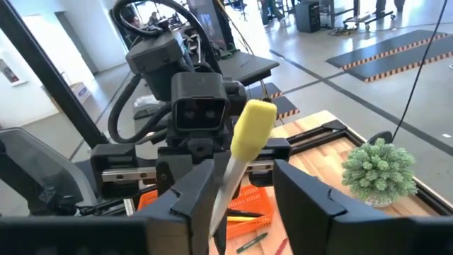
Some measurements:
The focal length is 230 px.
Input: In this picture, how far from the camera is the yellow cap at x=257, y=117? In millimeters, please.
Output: That's 91 millimeters.
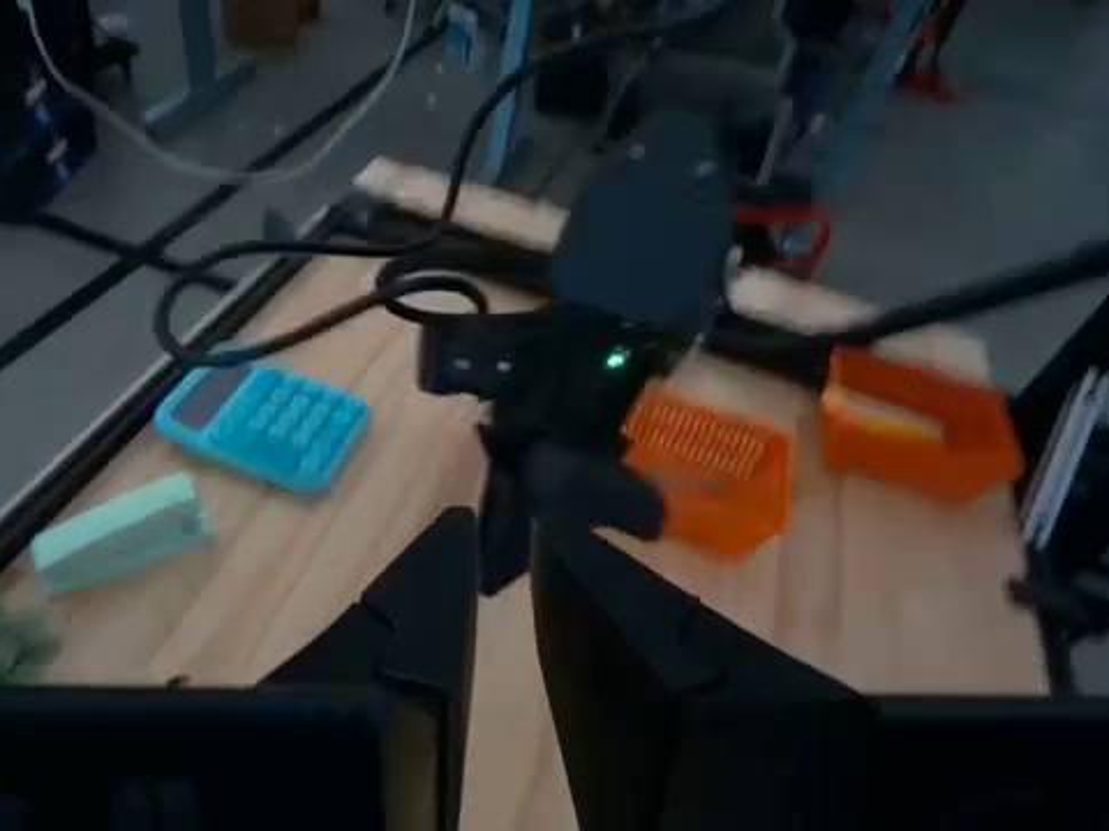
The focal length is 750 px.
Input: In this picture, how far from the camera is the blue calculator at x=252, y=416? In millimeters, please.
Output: That's 617 millimeters.
